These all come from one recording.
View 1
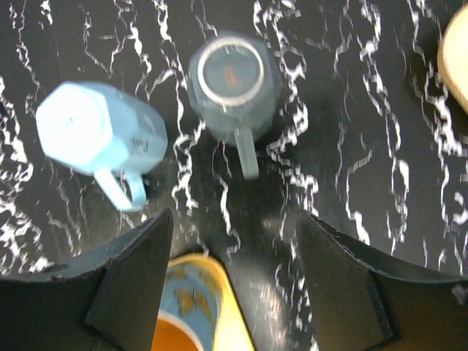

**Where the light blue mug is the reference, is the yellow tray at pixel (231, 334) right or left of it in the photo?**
right

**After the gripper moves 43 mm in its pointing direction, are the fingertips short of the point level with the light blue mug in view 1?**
yep

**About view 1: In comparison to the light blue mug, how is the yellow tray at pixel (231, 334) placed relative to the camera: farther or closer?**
farther

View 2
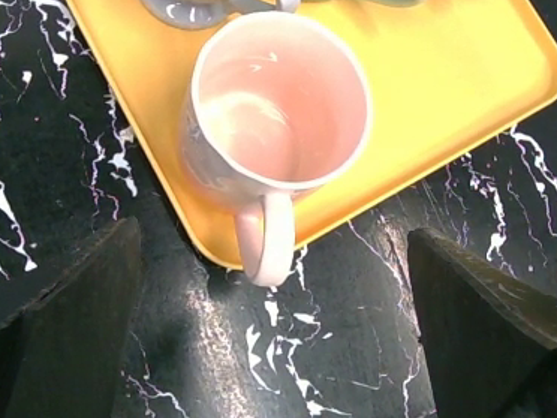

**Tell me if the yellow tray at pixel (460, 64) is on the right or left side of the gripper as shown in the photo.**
right

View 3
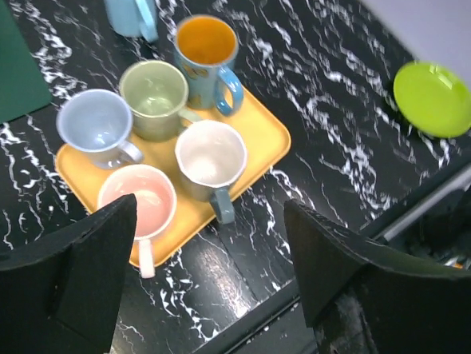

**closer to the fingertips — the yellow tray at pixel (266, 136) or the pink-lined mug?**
the pink-lined mug

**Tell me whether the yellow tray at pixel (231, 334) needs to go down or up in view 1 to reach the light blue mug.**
up

